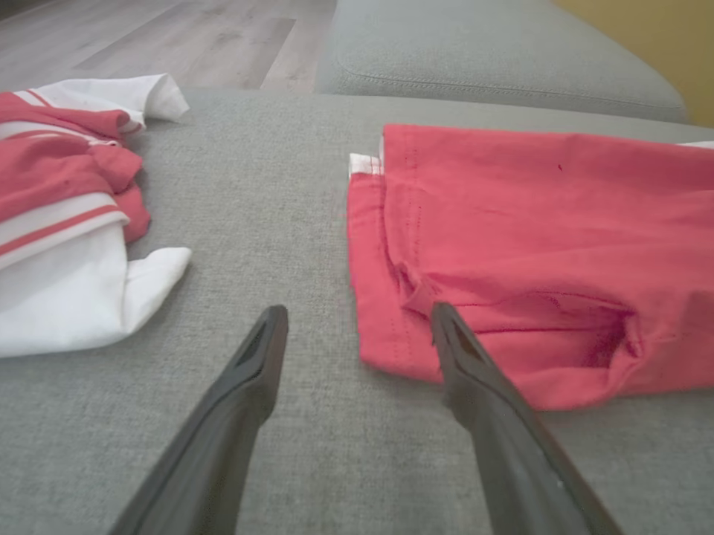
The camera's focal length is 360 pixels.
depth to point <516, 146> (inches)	7.7
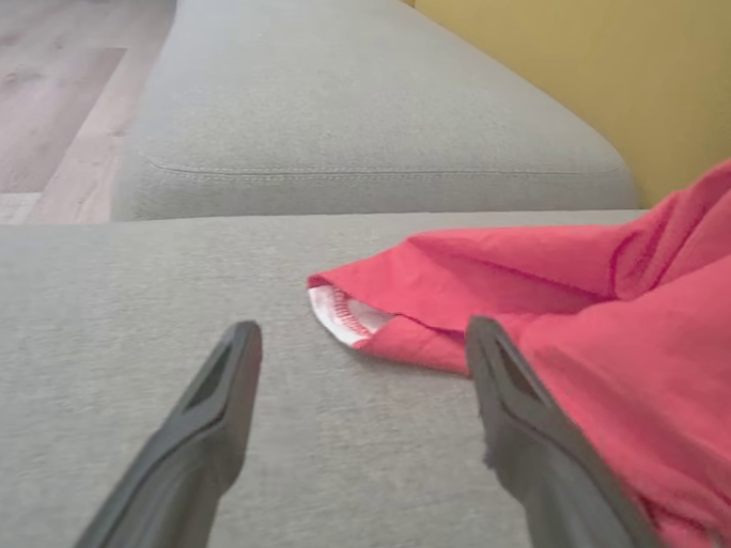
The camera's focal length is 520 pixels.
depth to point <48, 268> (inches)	10.4
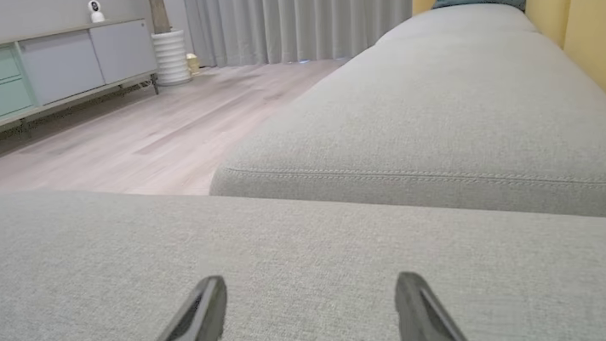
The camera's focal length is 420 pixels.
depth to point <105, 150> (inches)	77.0
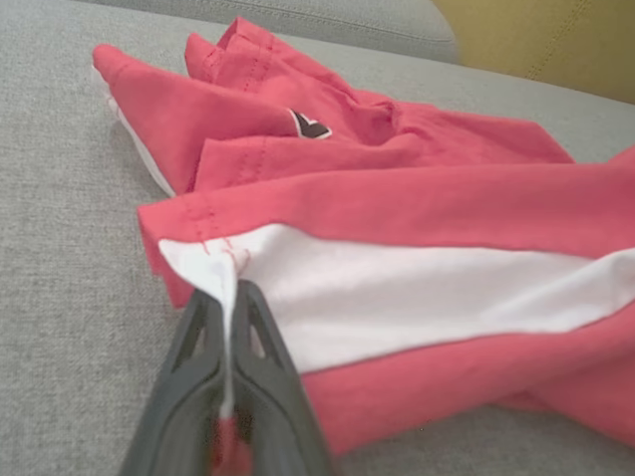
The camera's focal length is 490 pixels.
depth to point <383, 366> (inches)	4.7
